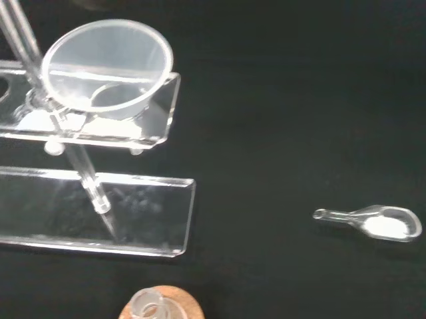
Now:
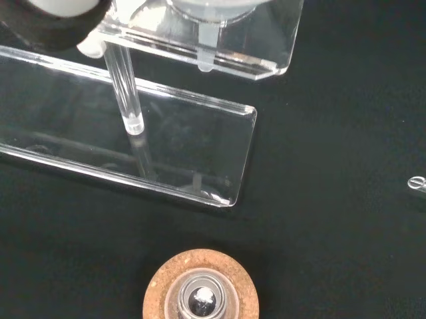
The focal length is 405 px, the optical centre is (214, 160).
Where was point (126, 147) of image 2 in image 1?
[97, 223]
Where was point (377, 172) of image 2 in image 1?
[291, 212]
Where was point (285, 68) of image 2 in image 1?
[167, 141]
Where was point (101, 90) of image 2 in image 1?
[76, 185]
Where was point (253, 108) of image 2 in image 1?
[192, 180]
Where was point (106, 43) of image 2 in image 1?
[64, 144]
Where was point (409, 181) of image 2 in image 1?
[314, 214]
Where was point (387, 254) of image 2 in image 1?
[305, 272]
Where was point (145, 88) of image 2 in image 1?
[108, 178]
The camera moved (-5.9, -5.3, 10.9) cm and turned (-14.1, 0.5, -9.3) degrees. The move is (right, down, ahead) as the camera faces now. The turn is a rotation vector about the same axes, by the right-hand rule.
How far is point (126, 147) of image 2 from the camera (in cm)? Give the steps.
In image 1: (97, 223)
Lens distortion: small
With the camera's turn undone = (97, 223) rotated by (14.1, -0.5, 9.3) degrees = (93, 103)
Disparity in y = 103 − 147 = -44 px
Pixels from centre = 103 − 160 = -57 px
Depth = (focal length × move down − pixels from centre × move ahead) / disparity = (405 × (-5.3) − (-57) × 10.9) / (-44) = (-2146.5 − (-621.3)) / (-44) = -1525.2 / (-44) = 34.7 cm
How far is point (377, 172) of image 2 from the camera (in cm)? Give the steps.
In image 1: (291, 212)
Lens distortion: small
With the camera's turn undone = (291, 212) rotated by (14.1, -0.5, 9.3) degrees = (286, 124)
Disparity in x = 286 − 377 = -91 px
Pixels from centre = 286 − 214 = 72 px
Depth = (focal length × move right − pixels from centre × move ahead) / disparity = (405 × (-5.9) − 72 × 10.9) / (-91) = (-2389.5 − 784.8) / (-91) = -3174.3 / (-91) = 34.9 cm
